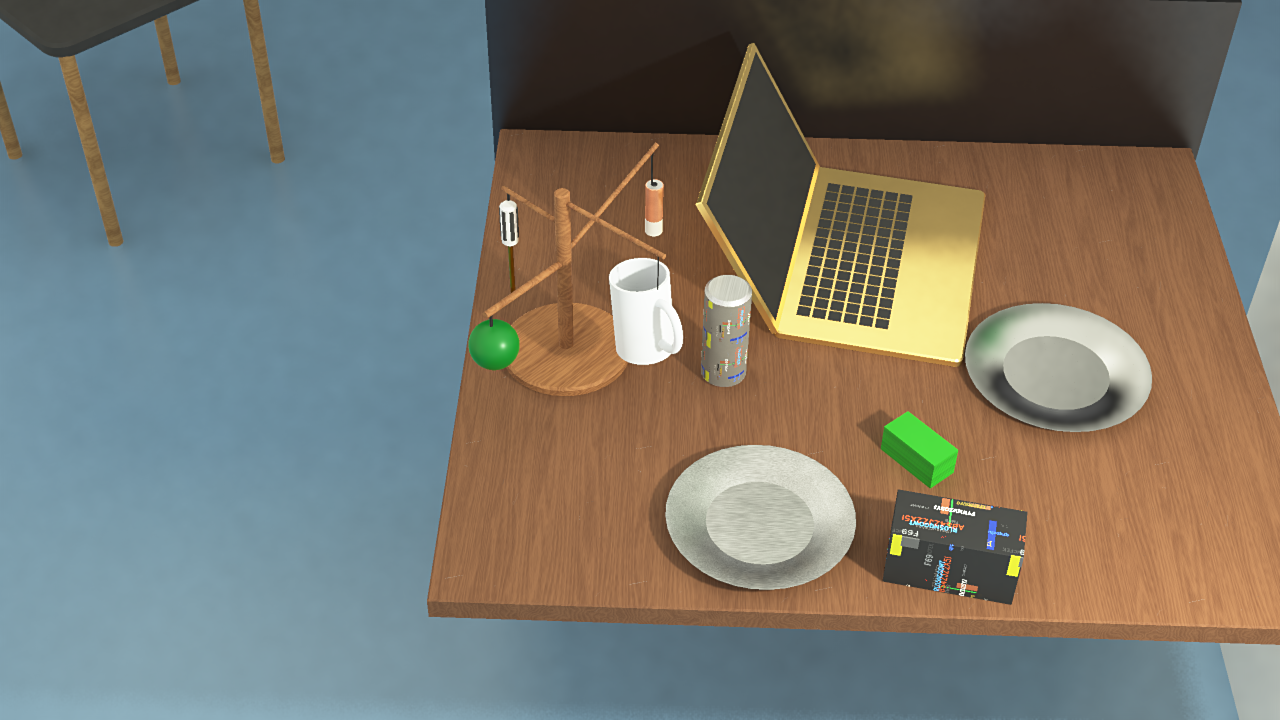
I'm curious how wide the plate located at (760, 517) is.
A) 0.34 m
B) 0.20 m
B
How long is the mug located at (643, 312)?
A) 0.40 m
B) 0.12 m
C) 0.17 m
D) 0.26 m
B
